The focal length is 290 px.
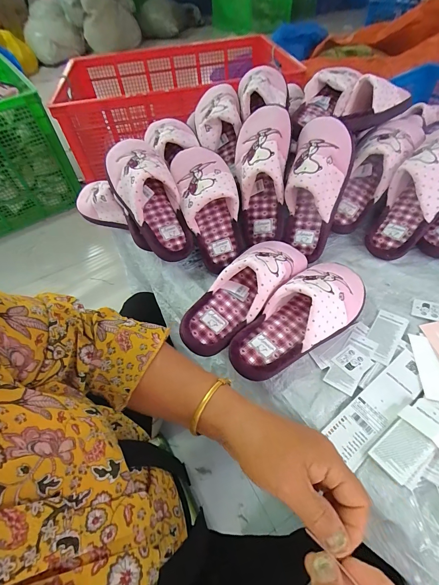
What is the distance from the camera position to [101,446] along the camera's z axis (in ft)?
0.808

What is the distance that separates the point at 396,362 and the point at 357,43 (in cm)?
222.3

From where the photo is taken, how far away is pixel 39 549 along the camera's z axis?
16.9 cm

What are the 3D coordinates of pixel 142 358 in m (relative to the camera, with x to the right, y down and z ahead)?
(-0.078, 0.066, 0.292)

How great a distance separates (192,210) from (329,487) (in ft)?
1.355

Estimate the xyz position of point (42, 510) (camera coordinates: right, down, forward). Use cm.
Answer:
(-11.0, 13.6, 18.1)

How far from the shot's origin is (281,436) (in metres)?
0.231

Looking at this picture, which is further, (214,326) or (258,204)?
(258,204)

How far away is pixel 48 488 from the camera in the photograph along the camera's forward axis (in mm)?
195

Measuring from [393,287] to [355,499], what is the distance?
1.182ft

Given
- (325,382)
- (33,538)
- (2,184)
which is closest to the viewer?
(33,538)

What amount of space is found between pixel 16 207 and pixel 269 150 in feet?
4.455

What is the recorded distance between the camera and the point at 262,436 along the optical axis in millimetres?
233

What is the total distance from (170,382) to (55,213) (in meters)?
1.475

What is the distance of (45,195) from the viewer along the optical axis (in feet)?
4.560

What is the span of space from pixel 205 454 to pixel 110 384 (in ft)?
2.044

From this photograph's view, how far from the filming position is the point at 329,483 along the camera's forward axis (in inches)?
9.13

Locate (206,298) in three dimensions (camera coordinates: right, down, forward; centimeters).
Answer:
(-1.9, 0.9, 43.6)

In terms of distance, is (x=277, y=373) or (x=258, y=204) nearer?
(x=277, y=373)

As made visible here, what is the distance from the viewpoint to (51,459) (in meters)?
0.199

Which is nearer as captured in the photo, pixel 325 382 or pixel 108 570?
pixel 108 570

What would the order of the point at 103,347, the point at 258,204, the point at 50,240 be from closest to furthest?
the point at 103,347 → the point at 258,204 → the point at 50,240

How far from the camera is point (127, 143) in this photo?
51.6 cm
